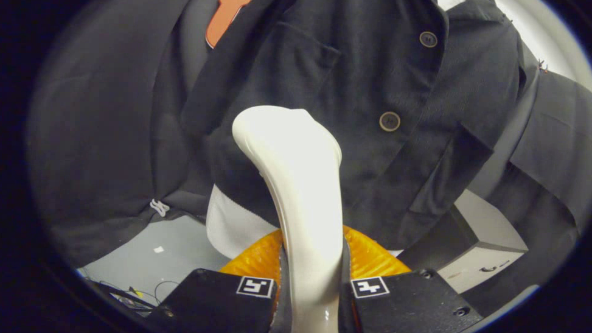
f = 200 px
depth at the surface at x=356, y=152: 0.195 meters.
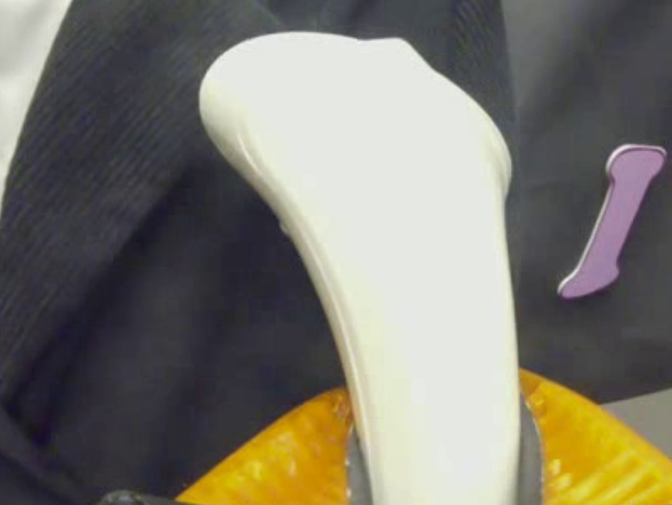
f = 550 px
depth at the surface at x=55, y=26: 0.167 meters.
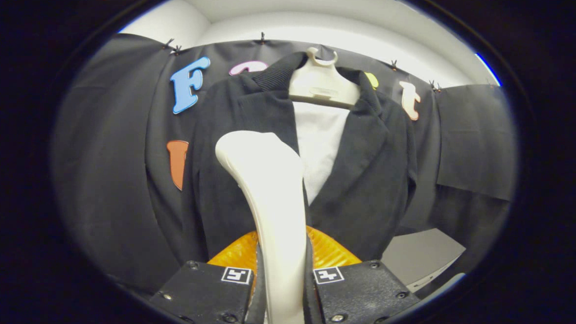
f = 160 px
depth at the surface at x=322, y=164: 0.215 meters.
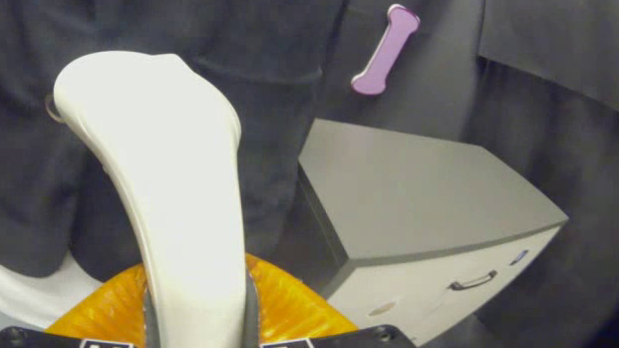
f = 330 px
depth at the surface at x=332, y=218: 0.289 meters.
